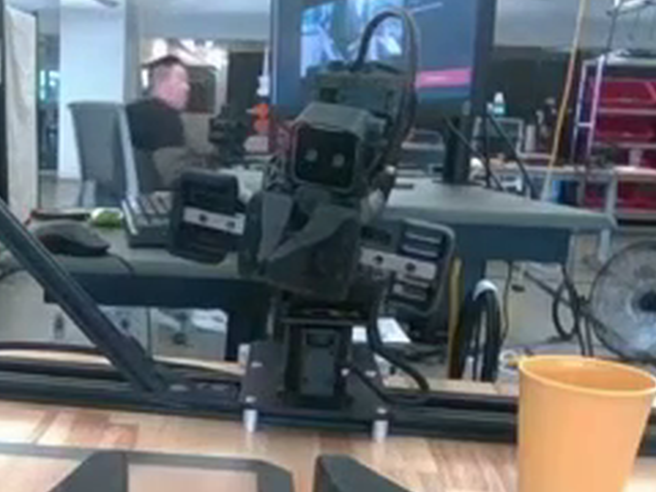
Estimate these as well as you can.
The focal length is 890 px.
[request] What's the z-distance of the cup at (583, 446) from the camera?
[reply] approx. 567 mm
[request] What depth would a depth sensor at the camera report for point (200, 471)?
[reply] approx. 622 mm
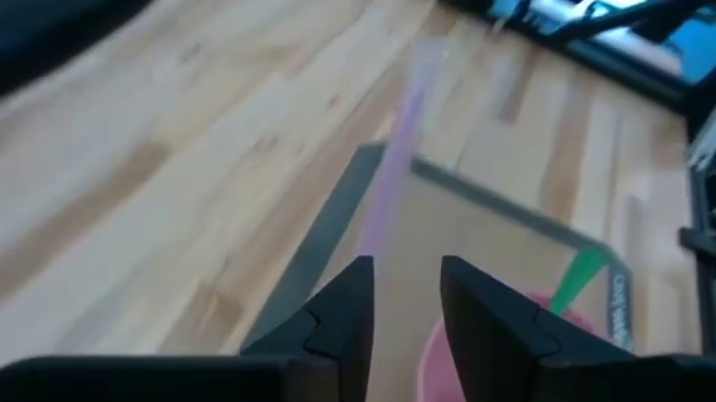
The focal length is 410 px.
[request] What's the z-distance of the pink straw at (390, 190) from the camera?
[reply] approx. 397 mm
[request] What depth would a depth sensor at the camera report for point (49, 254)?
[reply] approx. 292 mm
